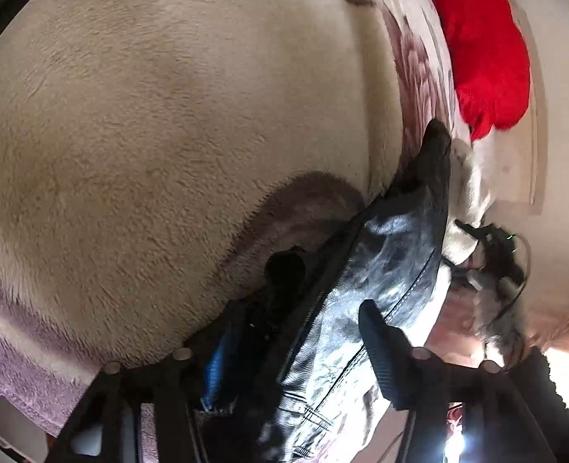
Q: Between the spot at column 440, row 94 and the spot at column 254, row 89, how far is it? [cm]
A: 53.4
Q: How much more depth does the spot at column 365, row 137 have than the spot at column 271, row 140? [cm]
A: 6.8
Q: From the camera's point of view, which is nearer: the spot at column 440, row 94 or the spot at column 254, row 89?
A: spot at column 254, row 89
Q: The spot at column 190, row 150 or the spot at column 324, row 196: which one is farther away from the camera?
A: spot at column 324, row 196
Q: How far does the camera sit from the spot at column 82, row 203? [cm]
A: 7.1
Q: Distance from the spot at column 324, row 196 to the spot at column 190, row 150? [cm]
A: 9.9
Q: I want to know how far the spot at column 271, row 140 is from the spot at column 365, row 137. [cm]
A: 10.7
